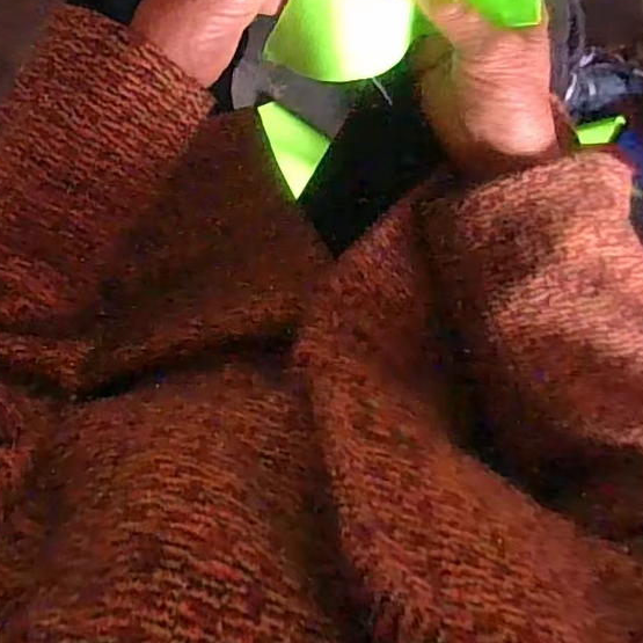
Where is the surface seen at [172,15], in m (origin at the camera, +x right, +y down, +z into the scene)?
(-0.068, -0.138, 0.278)

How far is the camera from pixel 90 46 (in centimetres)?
28.4

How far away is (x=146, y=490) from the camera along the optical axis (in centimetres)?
21.5

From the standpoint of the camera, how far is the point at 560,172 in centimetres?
35.4

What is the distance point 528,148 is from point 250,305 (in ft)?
0.54

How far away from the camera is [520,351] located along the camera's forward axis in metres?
0.37

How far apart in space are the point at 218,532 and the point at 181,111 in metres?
0.19

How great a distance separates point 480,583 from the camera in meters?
0.24

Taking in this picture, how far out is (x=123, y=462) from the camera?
9.08 inches

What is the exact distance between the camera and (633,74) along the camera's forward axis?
2.350ft

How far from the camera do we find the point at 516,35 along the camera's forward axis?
33.8cm

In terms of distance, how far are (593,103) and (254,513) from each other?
0.71 meters

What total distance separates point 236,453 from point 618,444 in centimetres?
19.1

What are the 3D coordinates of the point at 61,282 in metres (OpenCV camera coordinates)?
(-0.125, -0.020, 0.309)

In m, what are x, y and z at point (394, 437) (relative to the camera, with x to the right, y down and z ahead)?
(0.023, 0.038, 0.266)

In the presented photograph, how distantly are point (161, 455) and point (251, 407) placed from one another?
0.170ft

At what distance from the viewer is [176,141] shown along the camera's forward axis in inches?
12.30

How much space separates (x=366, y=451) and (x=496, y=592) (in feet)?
0.18
